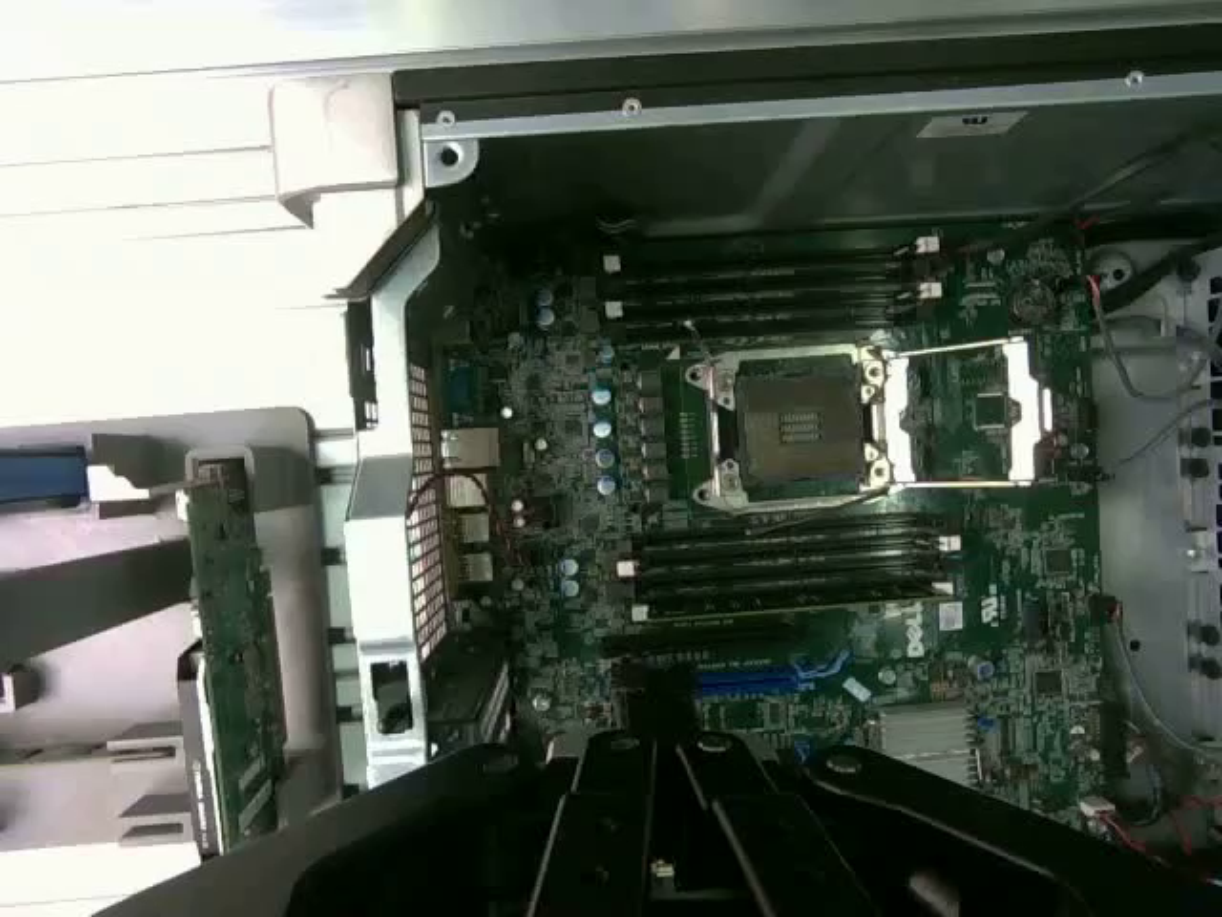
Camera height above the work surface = 14.3 in
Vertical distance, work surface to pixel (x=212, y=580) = 2.7 in
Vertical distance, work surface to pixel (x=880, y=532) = 0.6 in
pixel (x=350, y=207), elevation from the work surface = 6.3 in
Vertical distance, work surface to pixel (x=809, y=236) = 0.7 in
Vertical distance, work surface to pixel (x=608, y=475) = 0.6 in
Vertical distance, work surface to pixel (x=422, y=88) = 6.4 in
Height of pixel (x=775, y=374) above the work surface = 0.6 in
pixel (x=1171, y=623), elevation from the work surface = 0.0 in
